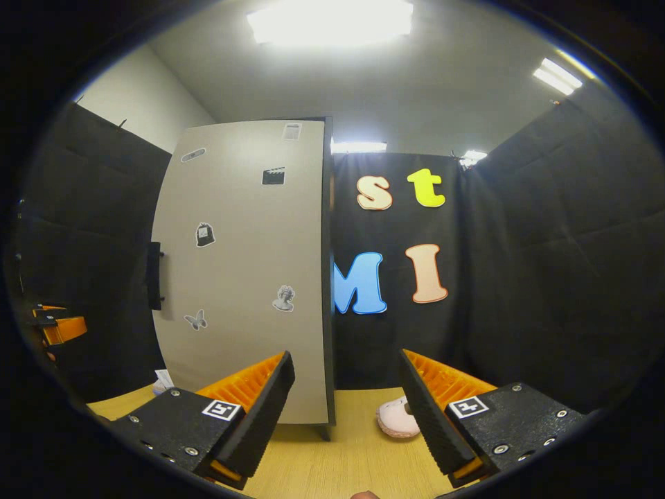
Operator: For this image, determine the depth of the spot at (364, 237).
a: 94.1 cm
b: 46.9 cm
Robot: a
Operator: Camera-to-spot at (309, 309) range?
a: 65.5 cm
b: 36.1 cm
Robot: b
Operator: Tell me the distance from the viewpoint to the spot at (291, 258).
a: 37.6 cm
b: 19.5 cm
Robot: a
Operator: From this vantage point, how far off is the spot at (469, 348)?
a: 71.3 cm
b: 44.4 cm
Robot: a
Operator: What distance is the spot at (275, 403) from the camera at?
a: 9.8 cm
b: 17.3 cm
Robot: a
